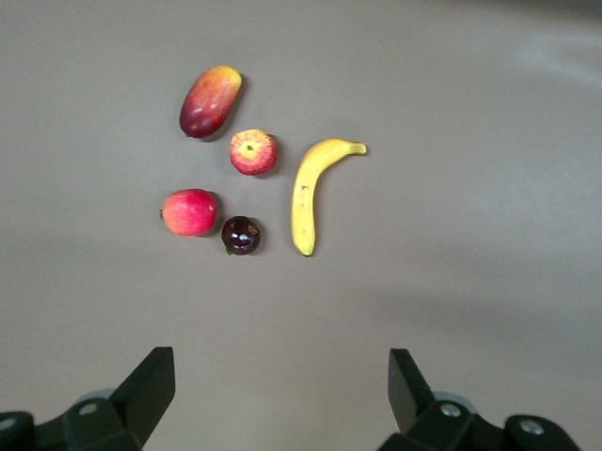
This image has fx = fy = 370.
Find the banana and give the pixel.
(304, 195)
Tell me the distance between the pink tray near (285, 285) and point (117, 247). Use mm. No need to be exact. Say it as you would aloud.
not found
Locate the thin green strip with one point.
not in frame
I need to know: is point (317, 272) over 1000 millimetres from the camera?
nope
